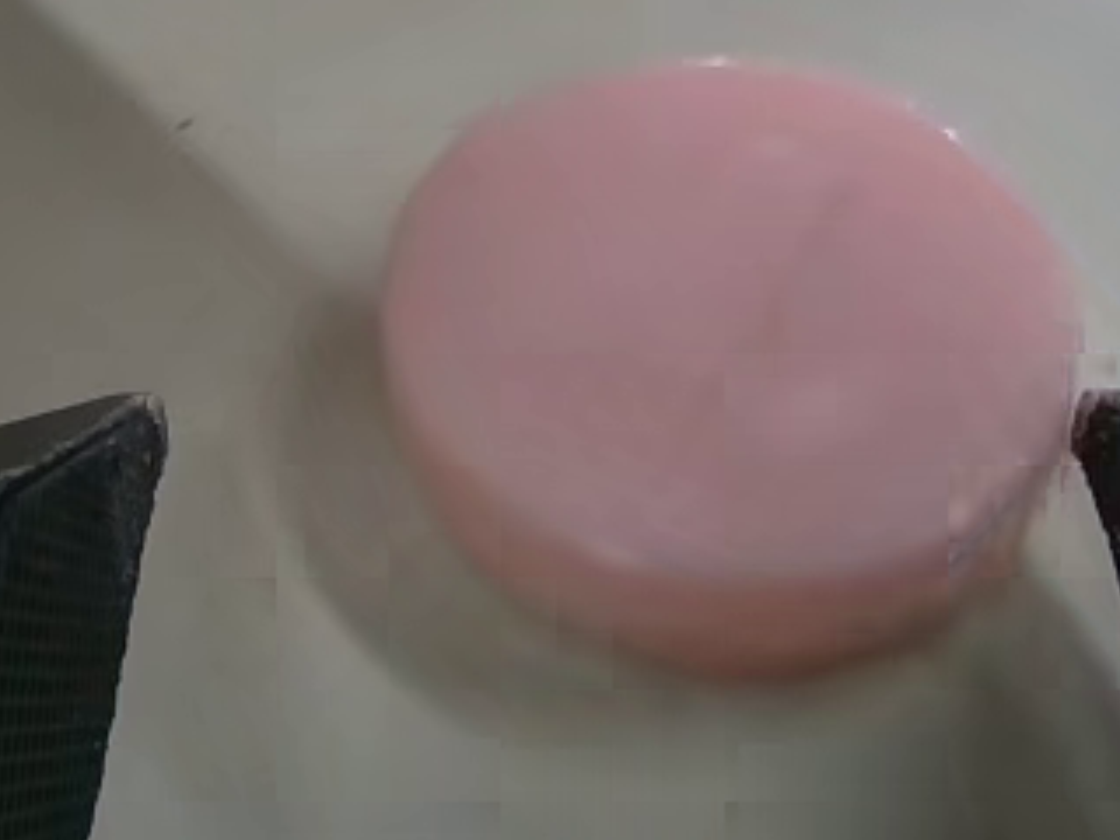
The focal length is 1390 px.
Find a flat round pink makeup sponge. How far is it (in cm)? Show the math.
Location: (729, 358)
Endpoints: (382, 317), (1070, 420)
Size in the image = √((1070 - 382)² + (420 - 317)²) = 696 px
Actual size ≈ 5.0 cm
Depth = focal length × actual size / size in the image = 1390 × 5.0 / 696 = 10.0 cm
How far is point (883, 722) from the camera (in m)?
0.093
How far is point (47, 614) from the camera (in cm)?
8.5
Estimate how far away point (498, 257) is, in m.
0.106
